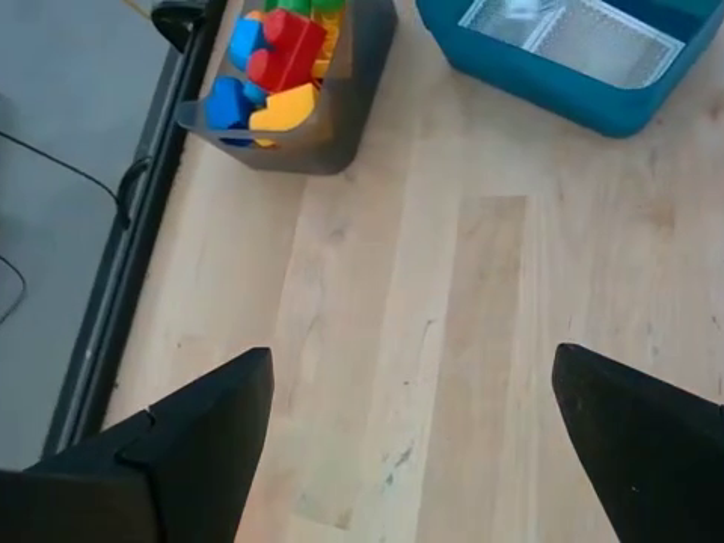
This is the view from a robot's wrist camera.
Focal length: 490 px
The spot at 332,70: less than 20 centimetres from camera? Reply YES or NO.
NO.

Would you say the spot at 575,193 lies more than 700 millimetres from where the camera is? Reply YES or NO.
NO.

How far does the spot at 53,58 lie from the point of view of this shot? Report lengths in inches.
About 90.7 inches.

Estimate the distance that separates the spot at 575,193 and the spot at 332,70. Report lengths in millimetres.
About 197 millimetres.

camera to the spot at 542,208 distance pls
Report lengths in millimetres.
About 346 millimetres.

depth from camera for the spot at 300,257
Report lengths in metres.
About 0.414 metres.

